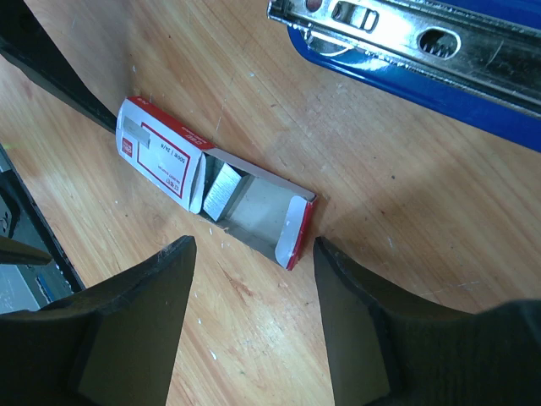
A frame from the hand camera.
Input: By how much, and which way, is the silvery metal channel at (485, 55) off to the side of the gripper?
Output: 5.8 cm to the right or so.
